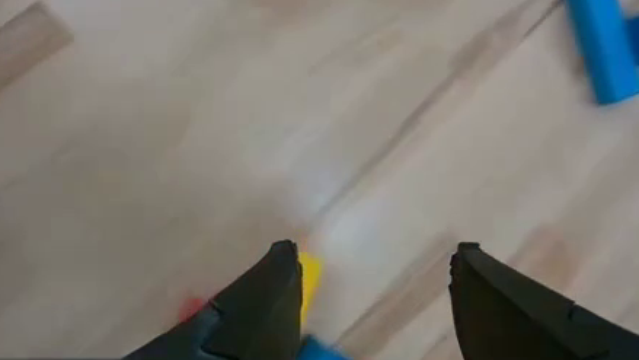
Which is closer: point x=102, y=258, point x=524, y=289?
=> point x=524, y=289
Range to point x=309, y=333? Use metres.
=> 0.246 meters
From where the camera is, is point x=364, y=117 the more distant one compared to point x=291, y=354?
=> yes
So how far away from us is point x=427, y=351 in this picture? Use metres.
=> 0.262 meters
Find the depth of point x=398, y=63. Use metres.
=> 0.262 meters
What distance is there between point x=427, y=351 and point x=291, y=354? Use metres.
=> 0.195 meters
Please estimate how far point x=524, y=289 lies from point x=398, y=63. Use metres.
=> 0.201 meters
